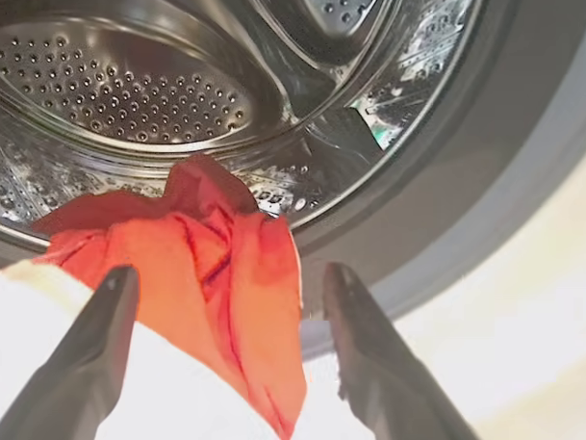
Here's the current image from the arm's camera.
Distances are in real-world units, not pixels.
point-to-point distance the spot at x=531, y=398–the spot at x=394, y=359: 21.6cm
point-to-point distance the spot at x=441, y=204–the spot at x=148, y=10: 37.3cm
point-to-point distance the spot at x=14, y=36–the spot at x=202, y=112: 20.1cm
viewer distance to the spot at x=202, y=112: 51.9cm
